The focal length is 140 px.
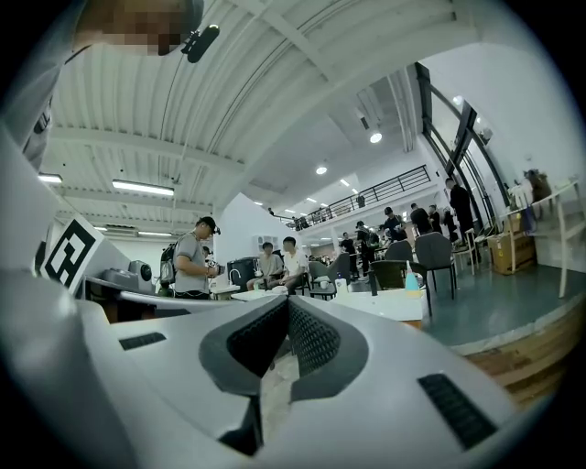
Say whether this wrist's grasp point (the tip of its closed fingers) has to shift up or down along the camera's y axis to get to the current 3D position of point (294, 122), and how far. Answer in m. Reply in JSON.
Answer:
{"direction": "up", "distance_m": 1.319}

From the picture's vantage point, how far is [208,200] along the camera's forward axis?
3.166 metres

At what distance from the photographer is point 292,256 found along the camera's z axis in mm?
2239

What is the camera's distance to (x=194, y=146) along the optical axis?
62.37 inches

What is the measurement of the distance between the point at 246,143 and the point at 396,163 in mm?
6232

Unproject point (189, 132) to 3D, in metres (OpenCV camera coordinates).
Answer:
(-1.182, -1.123, 1.180)

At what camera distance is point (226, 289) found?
2.252 m

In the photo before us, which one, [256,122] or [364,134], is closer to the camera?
[256,122]

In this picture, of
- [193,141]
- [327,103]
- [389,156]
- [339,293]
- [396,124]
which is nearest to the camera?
[339,293]

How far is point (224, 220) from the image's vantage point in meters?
3.500

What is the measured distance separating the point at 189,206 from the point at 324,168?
583.7 cm

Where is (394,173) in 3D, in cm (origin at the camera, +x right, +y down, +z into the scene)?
(445.8, -243.0, 495.7)

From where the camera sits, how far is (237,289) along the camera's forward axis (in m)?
2.325

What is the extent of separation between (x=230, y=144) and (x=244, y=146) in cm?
21.0

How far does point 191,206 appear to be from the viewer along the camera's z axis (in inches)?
120.35

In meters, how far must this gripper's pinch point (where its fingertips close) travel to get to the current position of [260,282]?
1.972

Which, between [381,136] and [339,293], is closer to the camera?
[339,293]

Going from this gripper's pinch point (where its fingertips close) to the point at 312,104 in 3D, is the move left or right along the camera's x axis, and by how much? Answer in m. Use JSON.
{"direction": "right", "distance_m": 0.238}

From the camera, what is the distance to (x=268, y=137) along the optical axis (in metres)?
1.693

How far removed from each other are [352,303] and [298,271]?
1.325 m

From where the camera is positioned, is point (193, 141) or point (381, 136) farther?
point (381, 136)

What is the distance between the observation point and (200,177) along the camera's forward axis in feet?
7.550

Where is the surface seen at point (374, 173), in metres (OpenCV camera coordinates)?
(3.820, -2.562, 5.520)

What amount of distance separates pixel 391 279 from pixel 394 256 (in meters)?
0.984

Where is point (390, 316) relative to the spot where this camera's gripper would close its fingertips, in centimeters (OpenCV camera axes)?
(46.7, 35.2, 39.2)

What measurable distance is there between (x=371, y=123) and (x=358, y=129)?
0.551 meters

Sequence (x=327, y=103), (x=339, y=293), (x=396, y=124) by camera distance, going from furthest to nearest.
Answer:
(x=396, y=124) → (x=327, y=103) → (x=339, y=293)
